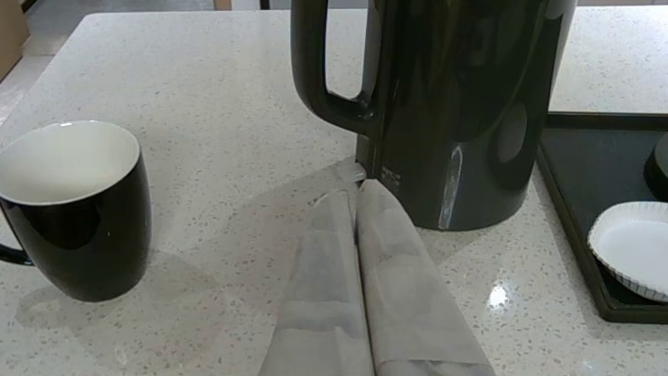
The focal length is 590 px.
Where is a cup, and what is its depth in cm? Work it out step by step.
Location: (96, 223)
Edge pixels: (36, 266), (110, 123)
Size in the image = sqrt((110 - 36)^2 + (266 - 123)^2) = 161 px
Physical size ≈ 9.7 cm
Depth = focal length * physical size / size in the image = 590 * 9.7 / 161 = 35.5 cm
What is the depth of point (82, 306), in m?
0.385
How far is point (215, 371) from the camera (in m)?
0.347
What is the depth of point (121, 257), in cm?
35.3
